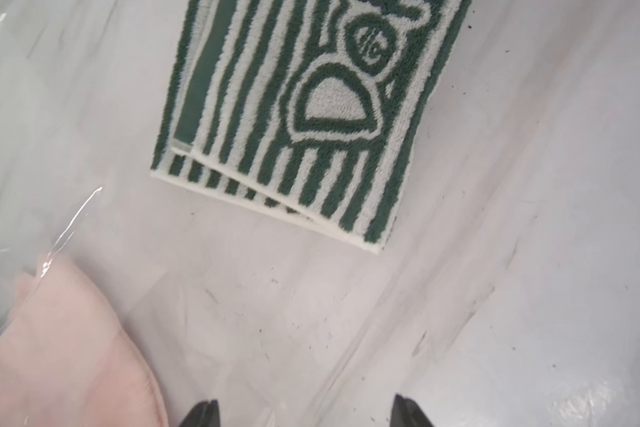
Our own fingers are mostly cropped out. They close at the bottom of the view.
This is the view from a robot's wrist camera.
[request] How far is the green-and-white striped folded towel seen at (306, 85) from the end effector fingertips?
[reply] 7 in
